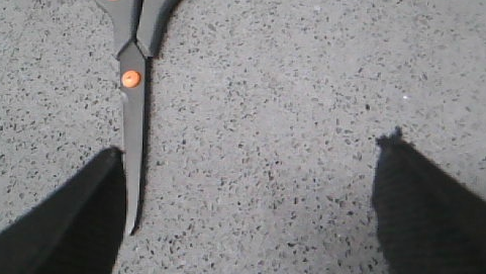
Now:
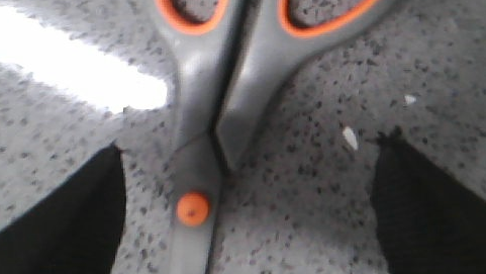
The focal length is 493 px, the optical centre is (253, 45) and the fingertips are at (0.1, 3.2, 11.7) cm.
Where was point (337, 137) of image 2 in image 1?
[205, 29]
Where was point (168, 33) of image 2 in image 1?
[106, 5]
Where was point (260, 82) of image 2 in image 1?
[153, 8]
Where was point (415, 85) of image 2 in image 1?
out of view
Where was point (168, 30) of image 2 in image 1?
[105, 3]
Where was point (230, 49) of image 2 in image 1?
out of view
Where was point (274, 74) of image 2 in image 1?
[160, 2]
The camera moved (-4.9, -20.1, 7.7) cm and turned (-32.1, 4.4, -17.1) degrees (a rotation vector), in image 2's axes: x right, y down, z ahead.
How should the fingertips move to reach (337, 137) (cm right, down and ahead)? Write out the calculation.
In image 1: (205, 29)
Lens distortion: small
With the camera's turn undone = (205, 29) rotated by (32.1, -4.4, 17.1) degrees = (208, -309)
Disparity in y = -309 − 137 = -446 px
Pixels from centre = -309 − 45 = -354 px
Depth = (focal length × move down − pixels from centre × move ahead) ÷ disparity = (493 × (-20.1) − (-354) × 7.7) ÷ (-446) = (-9909.3 − (-2725.8)) ÷ (-446) = -7183.5 ÷ (-446) = 16.1 cm
Right of the camera = (x − centre x) × depth ÷ focal length = (337 − 253) × 16.1 ÷ 493 = 2.7 cm
Down from the camera = (y − centre y) × depth ÷ focal length = (137 − 45) × 16.1 ÷ 493 = 3.0 cm
From the fingertips = (right, down, depth) − fingertips = (2.7, 3.0, 16.1) − (0.1, 3.2, 11.7) = (2.6, -0.2, 4.4) cm
Would closing now pinch that exact spot? no
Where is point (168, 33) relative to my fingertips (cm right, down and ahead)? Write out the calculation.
In image 1: (106, 5)
Lens distortion: small
With the camera's turn undone = (106, 5) rotated by (32.1, -4.4, 17.1) degrees = (90, -394)
Disparity in y = -394 − 33 = -427 px
Pixels from centre = -394 − 45 = -439 px
Depth = (focal length × move down − pixels from centre × move ahead) ÷ disparity = (493 × (-20.1) − (-439) × 7.7) ÷ (-427) = (-9909.3 − (-3380.3)) ÷ (-427) = -6529 ÷ (-427) = 15.3 cm
Right of the camera = (x − centre x) × depth ÷ focal length = (168 − 253) × 15.3 ÷ 493 = -2.6 cm
Down from the camera = (y − centre y) × depth ÷ focal length = (33 − 45) × 15.3 ÷ 493 = -0.4 cm
From the fingertips = (right, down, depth) − fingertips = (-2.6, -0.4, 15.3) − (0.1, 3.2, 11.7) = (-2.7, -3.6, 3.6) cm
Would closing now pinch that exact spot? no
